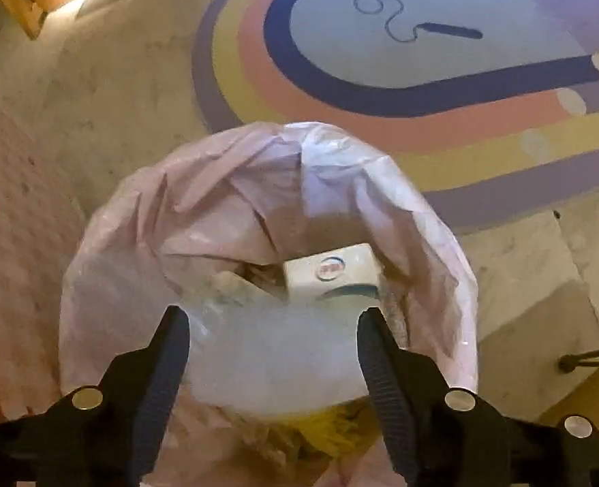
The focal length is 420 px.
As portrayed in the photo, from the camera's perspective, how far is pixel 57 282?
12.53 inches

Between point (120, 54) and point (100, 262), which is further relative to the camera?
point (120, 54)

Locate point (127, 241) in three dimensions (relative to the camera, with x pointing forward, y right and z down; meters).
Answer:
(0.296, -0.128, 0.000)

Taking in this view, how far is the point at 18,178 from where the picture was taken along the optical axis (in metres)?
0.354

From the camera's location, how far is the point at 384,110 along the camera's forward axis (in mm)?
629

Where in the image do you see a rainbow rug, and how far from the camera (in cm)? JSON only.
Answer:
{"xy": [471, 52], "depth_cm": 65.2}

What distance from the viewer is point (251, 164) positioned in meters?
0.299

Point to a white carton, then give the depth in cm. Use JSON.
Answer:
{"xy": [332, 274], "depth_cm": 28.0}

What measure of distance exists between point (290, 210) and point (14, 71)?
115.0 cm

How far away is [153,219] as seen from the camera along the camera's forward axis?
0.304 m

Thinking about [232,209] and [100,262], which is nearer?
[100,262]

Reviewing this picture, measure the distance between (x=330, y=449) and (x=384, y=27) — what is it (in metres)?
0.725

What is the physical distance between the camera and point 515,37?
2.149 ft

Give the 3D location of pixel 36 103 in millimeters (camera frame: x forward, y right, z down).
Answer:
(845, -644, -336)

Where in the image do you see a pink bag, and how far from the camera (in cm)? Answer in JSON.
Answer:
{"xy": [431, 257], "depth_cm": 23.8}

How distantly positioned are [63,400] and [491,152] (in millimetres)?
615

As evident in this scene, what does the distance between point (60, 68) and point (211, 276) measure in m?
0.886

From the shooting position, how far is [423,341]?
248 mm

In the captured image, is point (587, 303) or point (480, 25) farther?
point (480, 25)

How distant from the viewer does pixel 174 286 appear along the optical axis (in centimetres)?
35.0
